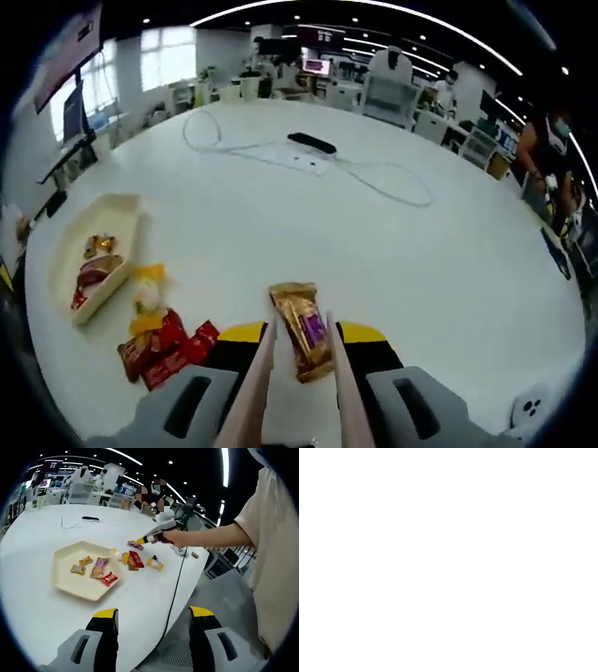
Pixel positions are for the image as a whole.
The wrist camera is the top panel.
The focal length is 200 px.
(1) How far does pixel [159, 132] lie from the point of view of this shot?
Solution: 18.7 inches
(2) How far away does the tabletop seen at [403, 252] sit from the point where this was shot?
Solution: 8.5 inches
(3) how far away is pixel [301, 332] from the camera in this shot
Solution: 5.1 inches
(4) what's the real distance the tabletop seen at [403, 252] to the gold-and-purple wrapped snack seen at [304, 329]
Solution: 6.1 inches
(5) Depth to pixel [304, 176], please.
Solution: 12.1 inches
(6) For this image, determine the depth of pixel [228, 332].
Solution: 3.3 inches
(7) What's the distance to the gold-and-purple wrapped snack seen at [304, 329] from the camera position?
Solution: 5.1 inches
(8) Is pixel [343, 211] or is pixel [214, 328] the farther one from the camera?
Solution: Pixel [343, 211]
